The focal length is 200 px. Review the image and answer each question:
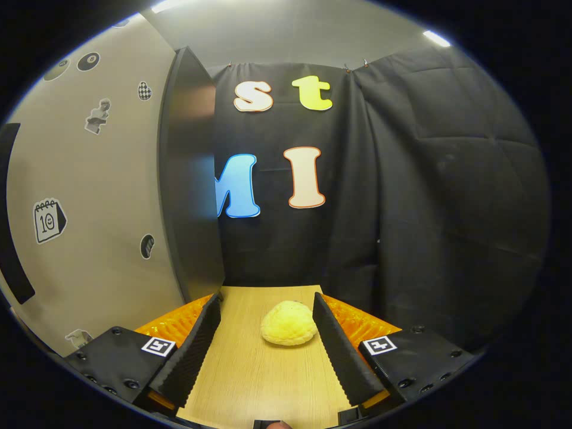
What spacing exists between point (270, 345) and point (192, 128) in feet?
2.261

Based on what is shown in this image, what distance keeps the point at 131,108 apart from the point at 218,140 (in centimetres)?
59.2

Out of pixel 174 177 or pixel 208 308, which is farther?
pixel 174 177

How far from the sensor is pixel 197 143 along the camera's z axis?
442 millimetres

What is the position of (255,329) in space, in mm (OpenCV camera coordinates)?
(-83, 396, 473)

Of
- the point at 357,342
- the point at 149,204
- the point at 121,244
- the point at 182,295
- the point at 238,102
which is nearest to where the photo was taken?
the point at 357,342

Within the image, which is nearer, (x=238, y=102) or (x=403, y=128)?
(x=403, y=128)

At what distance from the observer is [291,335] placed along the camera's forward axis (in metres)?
0.385

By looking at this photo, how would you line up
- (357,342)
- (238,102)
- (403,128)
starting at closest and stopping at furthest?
(357,342) → (403,128) → (238,102)

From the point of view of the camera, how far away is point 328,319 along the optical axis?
0.102 metres

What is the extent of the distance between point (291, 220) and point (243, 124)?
0.538 meters

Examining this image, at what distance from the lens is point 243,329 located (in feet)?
1.541

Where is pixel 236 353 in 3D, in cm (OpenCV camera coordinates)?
(-11.9, 42.2, 36.2)

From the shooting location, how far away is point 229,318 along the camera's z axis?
0.530 m

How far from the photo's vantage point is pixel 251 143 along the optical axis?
768 mm

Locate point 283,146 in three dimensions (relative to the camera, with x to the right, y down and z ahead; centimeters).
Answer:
(-0.6, -34.0, 78.4)

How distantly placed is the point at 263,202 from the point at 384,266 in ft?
1.959

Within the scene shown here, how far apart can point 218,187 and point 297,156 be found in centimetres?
37.0

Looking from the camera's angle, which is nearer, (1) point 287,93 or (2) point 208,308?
(2) point 208,308

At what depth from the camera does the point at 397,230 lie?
0.635 metres

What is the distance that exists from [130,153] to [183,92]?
234mm

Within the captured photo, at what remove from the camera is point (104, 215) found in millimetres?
169

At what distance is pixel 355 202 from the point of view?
0.787 metres
